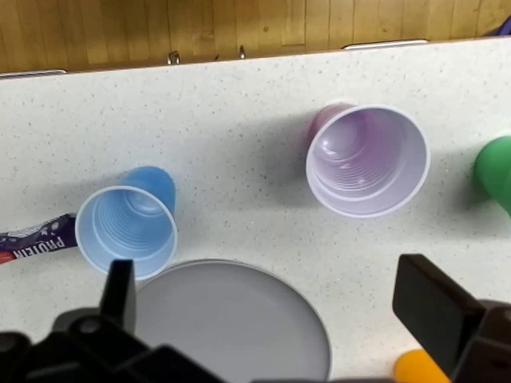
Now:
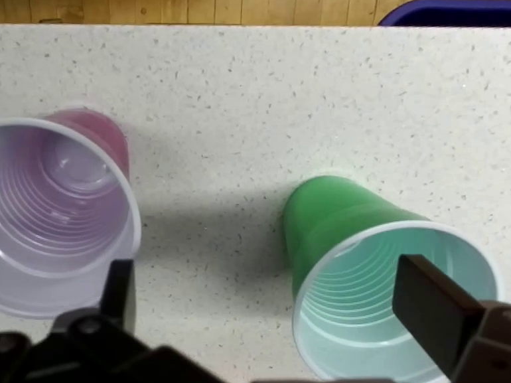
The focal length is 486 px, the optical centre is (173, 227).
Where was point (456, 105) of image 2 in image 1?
out of view
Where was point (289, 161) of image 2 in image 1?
[479, 128]
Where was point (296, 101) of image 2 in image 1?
[486, 88]
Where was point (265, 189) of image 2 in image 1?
[462, 148]
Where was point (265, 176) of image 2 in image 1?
[462, 140]
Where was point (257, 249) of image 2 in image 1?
[454, 191]
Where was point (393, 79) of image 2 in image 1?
out of view
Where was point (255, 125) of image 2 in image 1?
[456, 106]
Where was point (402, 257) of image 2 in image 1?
on the gripper
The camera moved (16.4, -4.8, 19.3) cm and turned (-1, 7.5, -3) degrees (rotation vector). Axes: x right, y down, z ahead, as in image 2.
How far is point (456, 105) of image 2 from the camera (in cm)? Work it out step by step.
Same point in image 1: out of view, so can't triangulate
Depth by eye ≈ 29.8 cm
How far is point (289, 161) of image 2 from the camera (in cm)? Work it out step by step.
Same point in image 1: (479, 128)
Lens distortion: small
Corrected for the turn = (479, 128) rotated by (1, -7.5, 3) degrees = (402, 140)
Disparity in x = 402 − 289 = 113 px
Pixels from centre = 402 − 173 = 229 px
Depth = (focal length × move right − pixels from centre × move ahead) / disparity = (486 × 16.4 − 229 × 19.3) / 113 = (7970.4 − 4419.7) / 113 = 3550.7 / 113 = 31.4 cm
